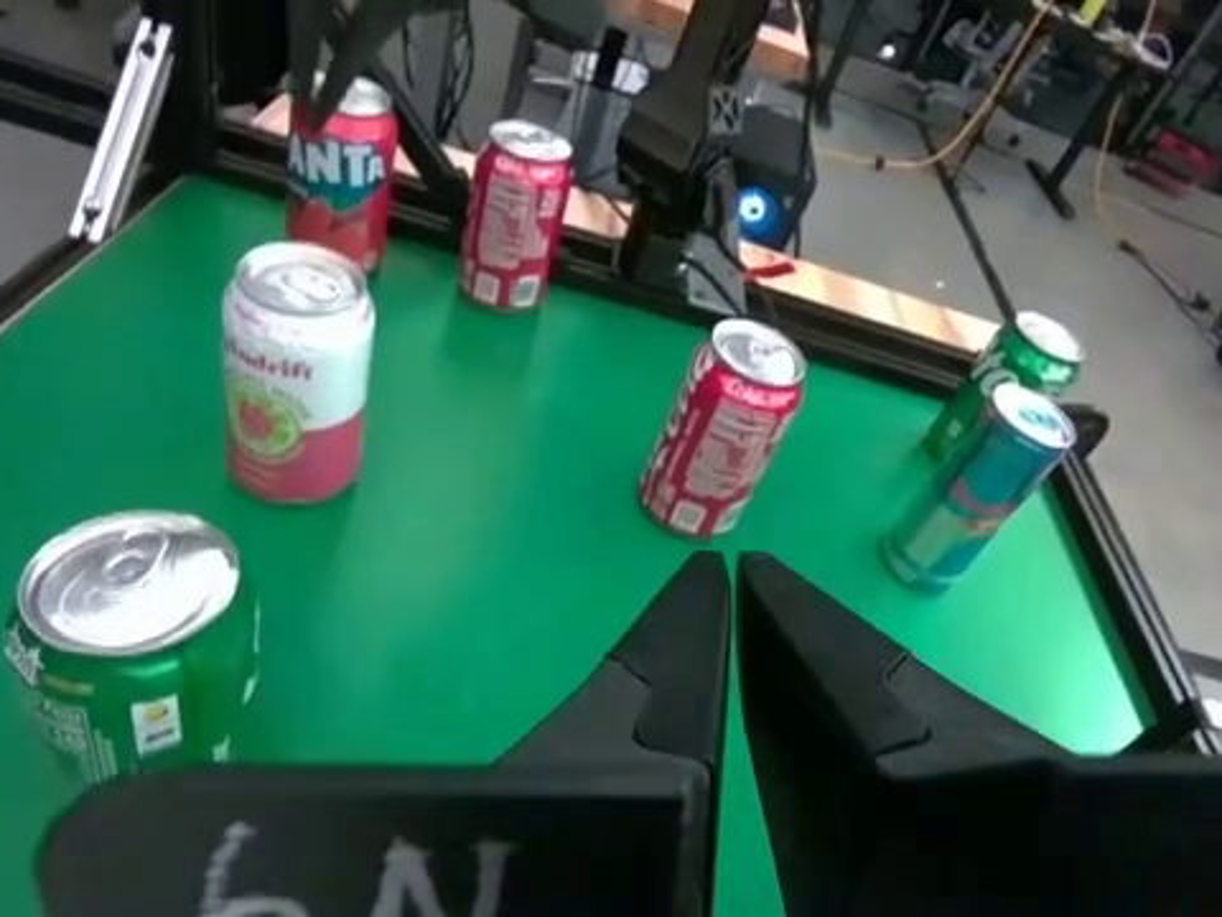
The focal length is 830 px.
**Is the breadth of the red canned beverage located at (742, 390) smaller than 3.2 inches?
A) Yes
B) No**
A)

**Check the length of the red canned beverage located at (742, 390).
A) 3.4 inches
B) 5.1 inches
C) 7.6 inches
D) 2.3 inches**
B)

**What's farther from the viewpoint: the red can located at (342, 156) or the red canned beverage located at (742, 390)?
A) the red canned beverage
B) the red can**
B)

